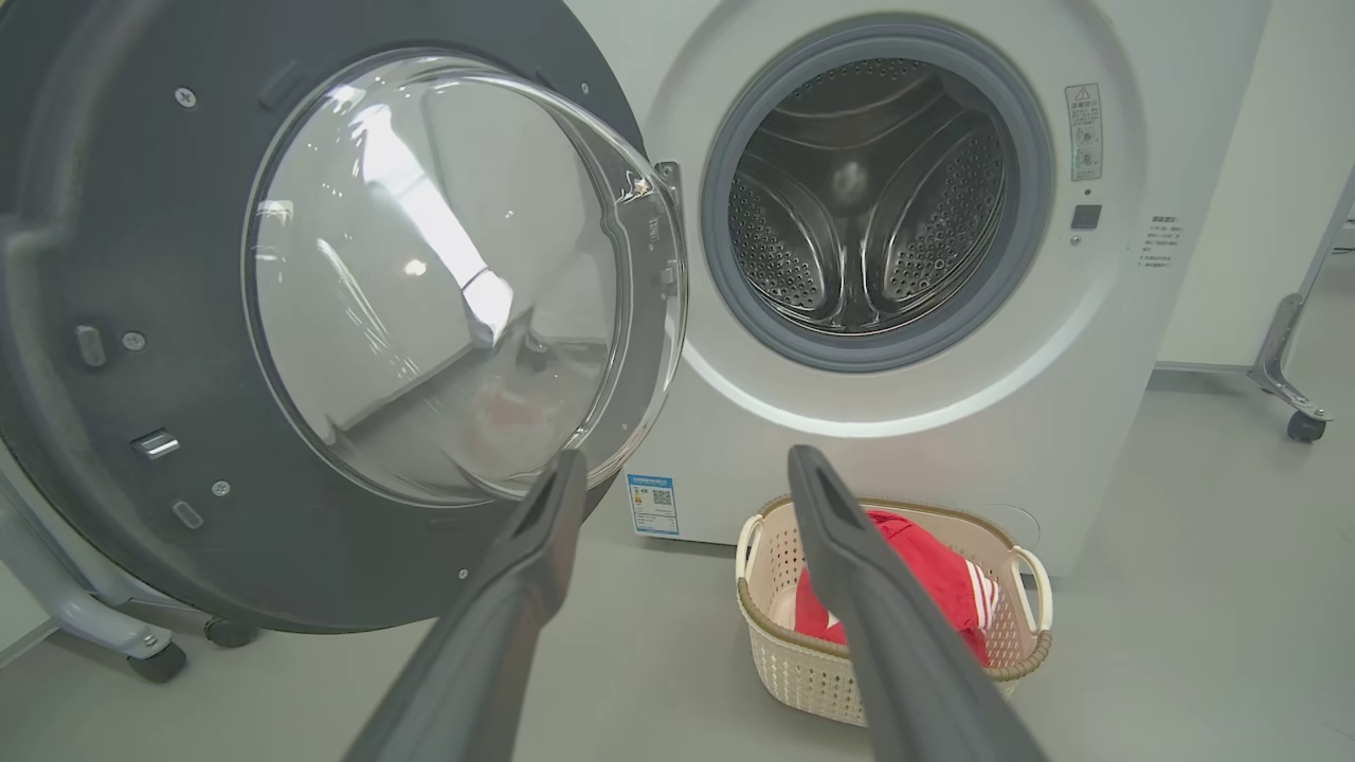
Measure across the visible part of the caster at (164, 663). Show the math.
Real size ≈ 4.8 cm
Endpoints: (137, 674), (185, 656)
Apparent size = √((185 − 137)² + (674 − 656)²) = 51 px
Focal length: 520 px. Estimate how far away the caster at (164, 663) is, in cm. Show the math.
Depth = focal length × real size ÷ apparent size = 520 × 4.8 ÷ 51 = 48.9 cm
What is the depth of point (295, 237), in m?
0.236
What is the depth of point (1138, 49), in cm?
38.3
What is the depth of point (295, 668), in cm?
52.9
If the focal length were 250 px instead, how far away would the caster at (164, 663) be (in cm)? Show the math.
Depth = focal length × real size ÷ apparent size = 250 × 4.8 ÷ 51 = 23.5 cm
